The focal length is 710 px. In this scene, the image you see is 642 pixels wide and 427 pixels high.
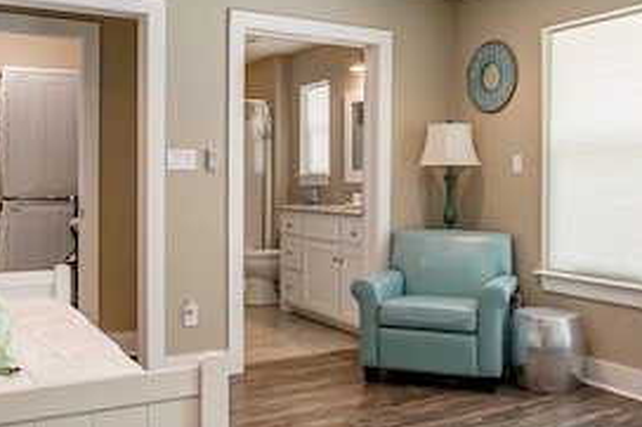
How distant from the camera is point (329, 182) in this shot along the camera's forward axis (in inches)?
261

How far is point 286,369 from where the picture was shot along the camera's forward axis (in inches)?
174

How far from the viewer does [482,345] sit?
3822 mm

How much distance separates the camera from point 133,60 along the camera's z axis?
4.84 m

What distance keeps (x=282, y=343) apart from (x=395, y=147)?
1.61 meters

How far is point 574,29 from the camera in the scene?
4068 millimetres

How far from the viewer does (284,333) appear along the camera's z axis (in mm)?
5440

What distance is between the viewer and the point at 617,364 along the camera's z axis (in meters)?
3.82

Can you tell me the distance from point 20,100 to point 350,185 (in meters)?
2.74

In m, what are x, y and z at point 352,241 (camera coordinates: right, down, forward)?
(0.25, 0.20, 5.29)

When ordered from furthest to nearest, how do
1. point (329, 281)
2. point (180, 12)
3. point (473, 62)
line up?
point (329, 281) → point (473, 62) → point (180, 12)

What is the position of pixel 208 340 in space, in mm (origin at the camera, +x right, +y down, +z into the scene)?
(-633, 724, 4184)

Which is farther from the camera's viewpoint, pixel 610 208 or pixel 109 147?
pixel 109 147

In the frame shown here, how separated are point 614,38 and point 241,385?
2857mm

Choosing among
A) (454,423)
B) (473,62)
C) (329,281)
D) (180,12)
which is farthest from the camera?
(329,281)

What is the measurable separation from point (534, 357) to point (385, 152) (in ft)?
5.39

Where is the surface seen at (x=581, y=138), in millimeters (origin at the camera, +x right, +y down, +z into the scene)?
(1545, -450, 4059)

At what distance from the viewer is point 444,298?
13.8 ft

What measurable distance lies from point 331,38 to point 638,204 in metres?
2.11

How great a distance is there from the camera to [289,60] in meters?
7.24

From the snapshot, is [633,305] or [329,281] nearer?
[633,305]

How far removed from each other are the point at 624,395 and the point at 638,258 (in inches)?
28.9

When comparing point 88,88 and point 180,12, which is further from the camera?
point 88,88
